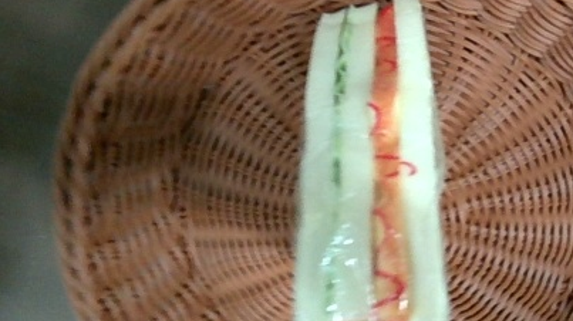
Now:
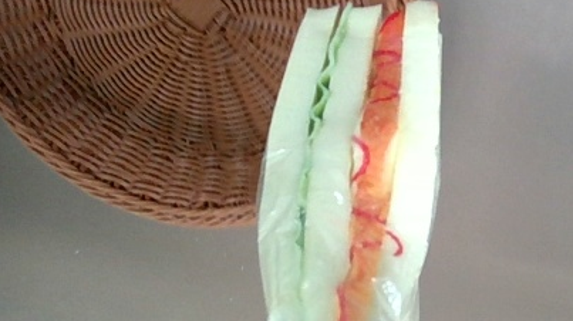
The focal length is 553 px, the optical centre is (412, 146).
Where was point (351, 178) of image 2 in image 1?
moved
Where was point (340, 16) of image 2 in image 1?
moved
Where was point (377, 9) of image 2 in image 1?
moved
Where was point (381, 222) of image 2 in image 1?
moved
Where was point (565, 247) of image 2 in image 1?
out of view
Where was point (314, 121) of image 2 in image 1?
moved
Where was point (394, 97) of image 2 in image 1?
moved
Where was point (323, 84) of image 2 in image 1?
moved
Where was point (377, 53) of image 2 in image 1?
moved
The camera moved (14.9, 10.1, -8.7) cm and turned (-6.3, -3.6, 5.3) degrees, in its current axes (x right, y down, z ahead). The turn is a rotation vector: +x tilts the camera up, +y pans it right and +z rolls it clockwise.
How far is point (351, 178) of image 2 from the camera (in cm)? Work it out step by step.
Same point in image 1: it moved, so can't triangulate
Estimated depth: about 13.9 cm
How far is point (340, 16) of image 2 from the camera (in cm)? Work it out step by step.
Same point in image 1: it moved, so can't triangulate
Estimated depth: about 18.1 cm
